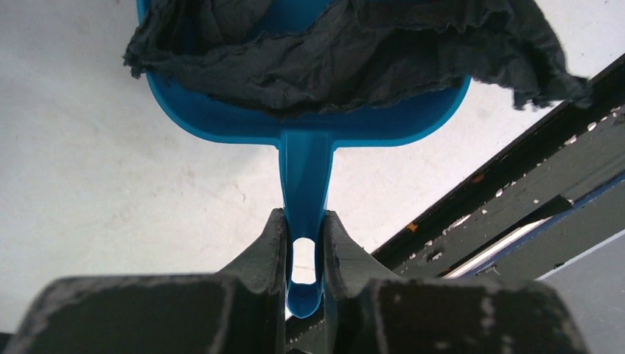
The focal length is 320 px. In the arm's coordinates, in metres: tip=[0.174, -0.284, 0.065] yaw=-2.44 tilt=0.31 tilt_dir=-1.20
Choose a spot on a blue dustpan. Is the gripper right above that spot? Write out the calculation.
Blue dustpan: pixel (306, 138)
Going straight down, the gripper lands at: (302, 157)
Gap right in the picture ~ -0.002 m
Gap up in the picture ~ 0.045 m
Picture right, in the arm's axes = (cos(yaw), sin(yaw)) = (cos(-2.44), sin(-2.44)) = (-0.764, -0.645)
Picture up, in the arm's axes = (-sin(yaw), cos(yaw)) = (0.645, -0.764)
Move = gap right * picture right + gap up * picture up = -0.002 * (-0.764, -0.645) + 0.045 * (0.645, -0.764) = (0.031, -0.033) m
Goal = tip + move = (0.174, -0.284) + (0.031, -0.033) = (0.205, -0.317) m
Length of the move = sqrt(0.031**2 + (-0.033)**2) = 0.045 m
Lined up (within 0.02 m)? 0.045 >= 0.02, so no
